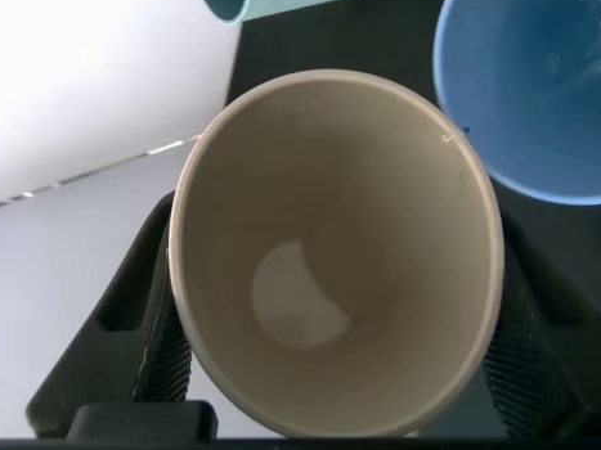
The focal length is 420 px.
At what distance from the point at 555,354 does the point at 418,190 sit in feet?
0.156

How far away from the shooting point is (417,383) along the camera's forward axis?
8.6 cm

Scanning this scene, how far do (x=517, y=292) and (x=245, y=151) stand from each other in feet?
0.216

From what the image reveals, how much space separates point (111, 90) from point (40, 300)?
23.8cm

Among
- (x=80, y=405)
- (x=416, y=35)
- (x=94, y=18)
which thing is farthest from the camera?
(x=94, y=18)

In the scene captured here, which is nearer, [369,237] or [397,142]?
[397,142]

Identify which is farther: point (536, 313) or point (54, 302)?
point (54, 302)

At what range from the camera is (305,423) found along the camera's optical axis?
0.076 metres

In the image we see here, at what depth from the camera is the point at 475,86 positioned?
14.8cm

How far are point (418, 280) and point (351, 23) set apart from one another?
244mm

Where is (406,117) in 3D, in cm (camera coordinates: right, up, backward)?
(2.3, 2.4, -9.3)

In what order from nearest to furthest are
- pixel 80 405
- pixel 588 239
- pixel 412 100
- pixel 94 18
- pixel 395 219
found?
pixel 80 405 < pixel 412 100 < pixel 395 219 < pixel 588 239 < pixel 94 18

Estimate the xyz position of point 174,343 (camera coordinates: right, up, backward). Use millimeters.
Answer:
(-26, -24, -83)

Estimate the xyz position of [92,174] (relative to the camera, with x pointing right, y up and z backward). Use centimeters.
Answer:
(-25.9, 6.3, -50.6)

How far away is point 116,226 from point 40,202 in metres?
0.092

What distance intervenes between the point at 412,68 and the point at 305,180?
0.188m

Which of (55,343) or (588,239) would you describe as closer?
(588,239)

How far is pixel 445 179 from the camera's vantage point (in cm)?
9.6

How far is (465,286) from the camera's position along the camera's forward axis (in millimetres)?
93

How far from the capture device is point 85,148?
0.467 meters

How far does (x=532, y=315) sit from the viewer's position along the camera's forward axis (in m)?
0.080

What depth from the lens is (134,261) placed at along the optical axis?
8.9cm

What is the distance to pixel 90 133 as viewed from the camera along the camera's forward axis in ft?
1.481
